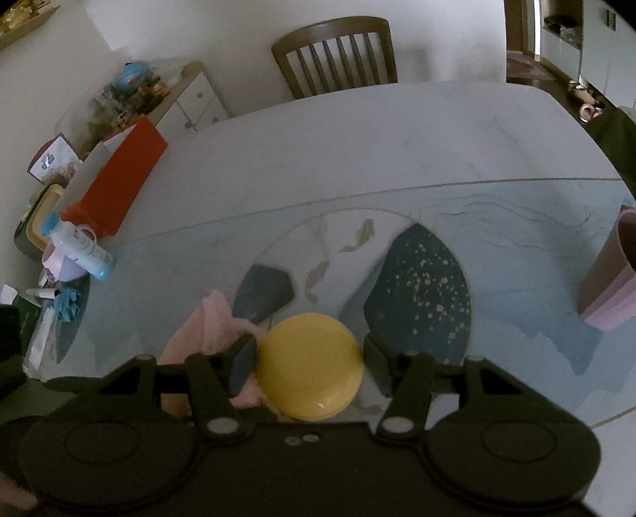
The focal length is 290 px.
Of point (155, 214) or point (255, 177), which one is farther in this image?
point (155, 214)

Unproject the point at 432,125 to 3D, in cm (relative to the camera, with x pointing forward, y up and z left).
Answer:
(37.4, 21.6, -17.9)

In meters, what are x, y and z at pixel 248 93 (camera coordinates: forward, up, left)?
(1.099, 0.773, 0.274)

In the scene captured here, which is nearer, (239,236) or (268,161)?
(239,236)

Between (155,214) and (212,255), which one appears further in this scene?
(155,214)

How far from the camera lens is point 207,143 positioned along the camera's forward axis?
546mm

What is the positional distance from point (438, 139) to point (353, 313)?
275 millimetres

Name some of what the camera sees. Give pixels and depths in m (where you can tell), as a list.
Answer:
- round yellow container (310, 366): 0.127 m
- pink cup (610, 282)
- table (358, 159): 0.378 m
- red box (115, 187): 0.488 m
- wooden chair (338, 56): 0.936 m
- pink cloth (203, 334)

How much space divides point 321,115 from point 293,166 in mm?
137

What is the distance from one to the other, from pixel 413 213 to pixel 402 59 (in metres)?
1.045

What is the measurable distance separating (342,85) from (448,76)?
47.5 centimetres

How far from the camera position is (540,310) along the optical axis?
0.210 m

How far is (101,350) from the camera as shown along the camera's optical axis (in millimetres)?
353

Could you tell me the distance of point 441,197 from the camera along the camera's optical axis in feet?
1.004

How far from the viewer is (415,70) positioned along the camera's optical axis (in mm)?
965

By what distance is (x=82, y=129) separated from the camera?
2.286 ft

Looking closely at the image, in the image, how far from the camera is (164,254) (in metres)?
0.404

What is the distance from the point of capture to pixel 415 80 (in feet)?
3.307
